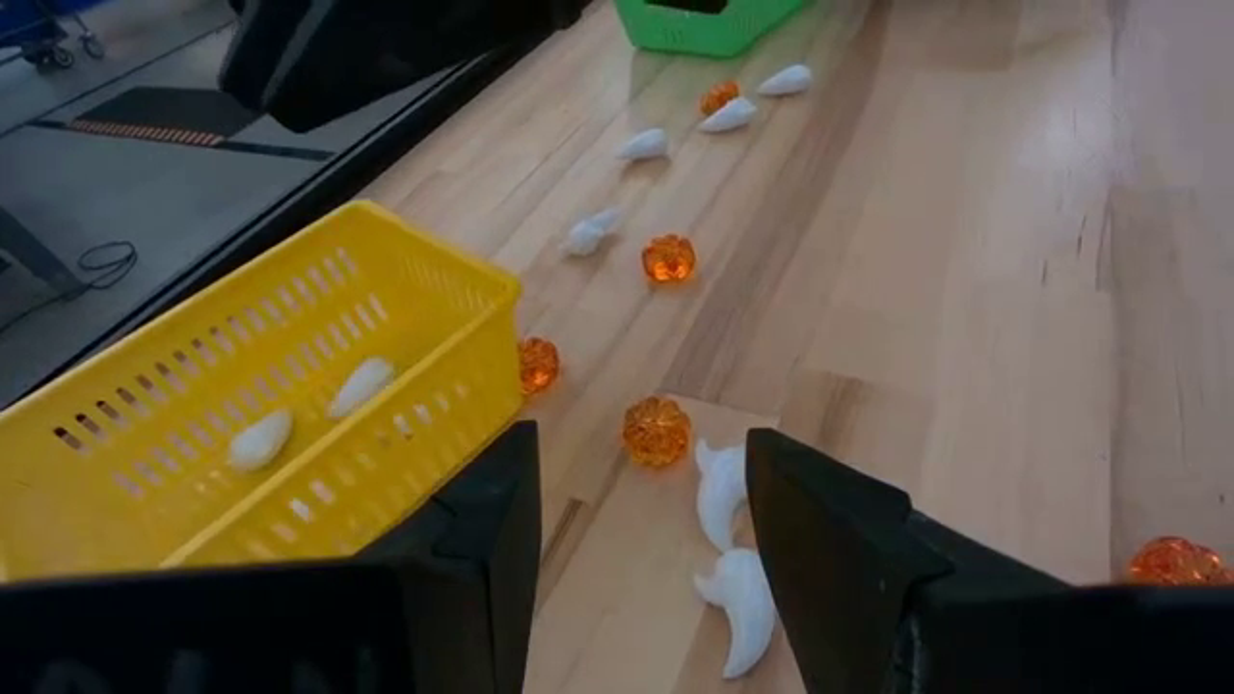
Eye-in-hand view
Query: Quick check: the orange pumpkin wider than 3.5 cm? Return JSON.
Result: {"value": false}
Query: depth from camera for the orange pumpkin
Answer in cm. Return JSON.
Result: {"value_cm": 20.5}
